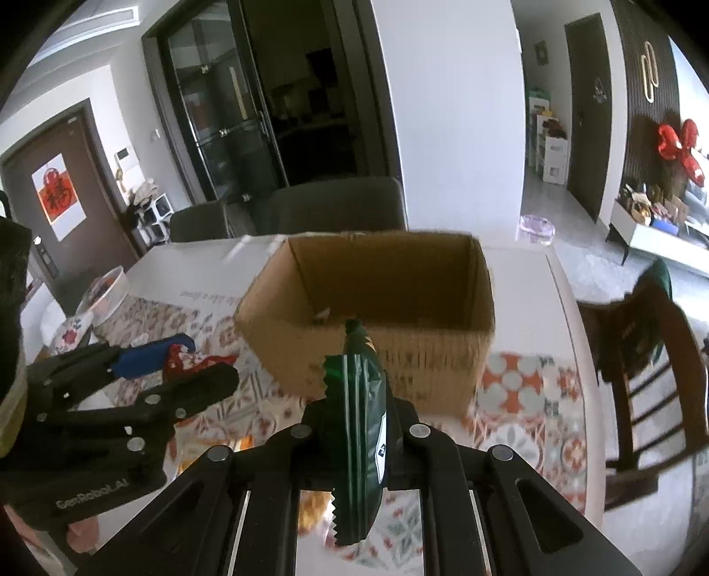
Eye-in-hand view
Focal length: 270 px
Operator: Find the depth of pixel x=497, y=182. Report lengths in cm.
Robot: 107
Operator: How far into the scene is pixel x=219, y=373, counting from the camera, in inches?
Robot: 5
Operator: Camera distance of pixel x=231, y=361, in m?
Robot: 0.40
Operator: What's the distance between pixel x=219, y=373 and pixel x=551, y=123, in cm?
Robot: 382
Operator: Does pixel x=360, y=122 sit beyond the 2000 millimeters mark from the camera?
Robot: Nope.
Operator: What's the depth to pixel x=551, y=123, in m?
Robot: 2.12
